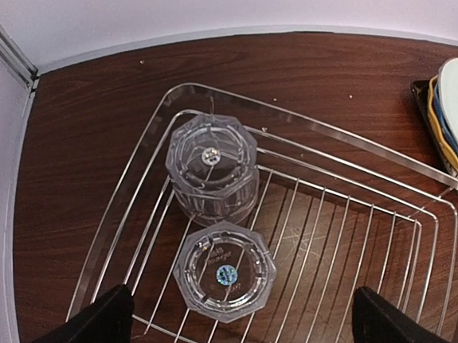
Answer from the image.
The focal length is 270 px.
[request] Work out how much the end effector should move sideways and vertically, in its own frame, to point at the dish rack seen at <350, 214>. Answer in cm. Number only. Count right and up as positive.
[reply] 12.4, -8.3
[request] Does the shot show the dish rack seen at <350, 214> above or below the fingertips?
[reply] above
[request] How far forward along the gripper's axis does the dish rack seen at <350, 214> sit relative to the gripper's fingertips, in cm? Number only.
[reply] 18.0
